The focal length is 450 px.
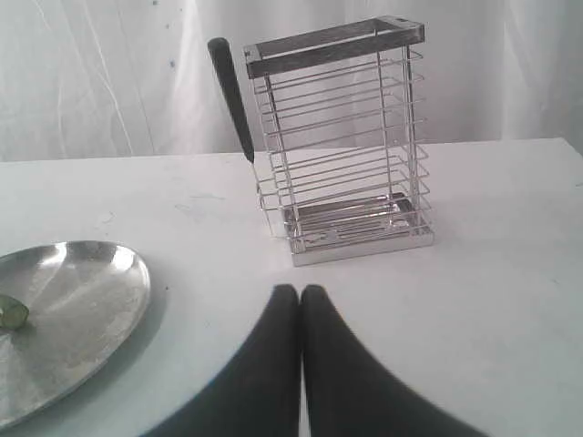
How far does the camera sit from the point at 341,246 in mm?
497

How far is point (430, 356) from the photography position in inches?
14.26

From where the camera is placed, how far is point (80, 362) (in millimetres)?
379

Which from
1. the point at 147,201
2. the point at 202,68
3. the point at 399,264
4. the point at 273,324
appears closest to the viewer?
the point at 273,324

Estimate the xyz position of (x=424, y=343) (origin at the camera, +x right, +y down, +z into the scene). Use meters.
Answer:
(0.111, 0.122, 0.374)

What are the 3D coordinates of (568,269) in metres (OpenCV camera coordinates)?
(0.273, 0.072, 0.445)

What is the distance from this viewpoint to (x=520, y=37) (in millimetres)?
716

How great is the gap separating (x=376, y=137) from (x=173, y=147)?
1.331ft

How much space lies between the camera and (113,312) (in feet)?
1.43

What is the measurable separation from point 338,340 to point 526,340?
0.35m

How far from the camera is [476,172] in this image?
2.156 feet

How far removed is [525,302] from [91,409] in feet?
1.23

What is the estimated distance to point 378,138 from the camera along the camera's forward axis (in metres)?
0.85

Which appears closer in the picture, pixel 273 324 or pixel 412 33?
pixel 273 324

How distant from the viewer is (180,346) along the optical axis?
396 mm

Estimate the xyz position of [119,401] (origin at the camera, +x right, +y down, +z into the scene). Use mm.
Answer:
(-131, 157, 348)

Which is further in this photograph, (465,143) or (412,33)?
(465,143)

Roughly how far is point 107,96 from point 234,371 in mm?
911

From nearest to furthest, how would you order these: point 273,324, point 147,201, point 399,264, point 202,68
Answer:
point 273,324
point 399,264
point 147,201
point 202,68

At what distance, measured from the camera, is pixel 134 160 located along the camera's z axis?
0.82 m

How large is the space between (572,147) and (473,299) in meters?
0.43

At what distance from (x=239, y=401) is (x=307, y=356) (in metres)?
0.03

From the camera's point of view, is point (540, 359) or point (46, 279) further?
point (46, 279)
